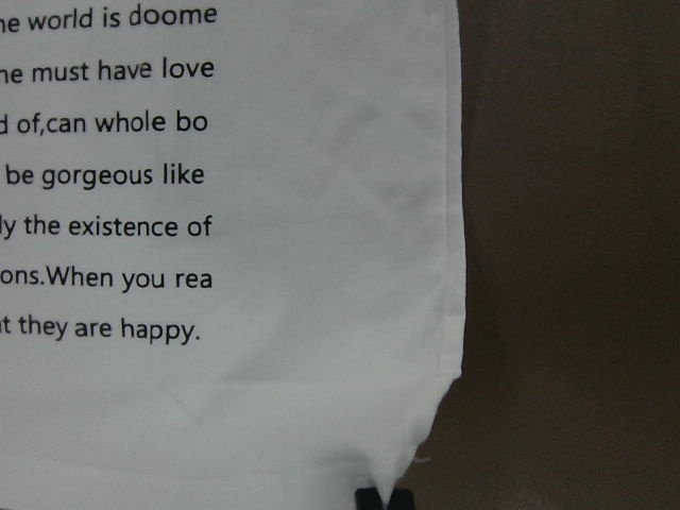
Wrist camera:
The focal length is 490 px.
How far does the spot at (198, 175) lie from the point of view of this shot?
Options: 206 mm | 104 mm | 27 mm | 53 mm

206 mm

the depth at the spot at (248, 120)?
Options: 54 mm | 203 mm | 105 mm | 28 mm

203 mm

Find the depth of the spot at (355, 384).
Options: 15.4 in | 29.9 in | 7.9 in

7.9 in

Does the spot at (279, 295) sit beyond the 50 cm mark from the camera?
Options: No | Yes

No

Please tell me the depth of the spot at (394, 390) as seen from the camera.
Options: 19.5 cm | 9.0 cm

19.5 cm

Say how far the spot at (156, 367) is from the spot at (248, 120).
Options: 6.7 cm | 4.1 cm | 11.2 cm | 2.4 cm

11.2 cm

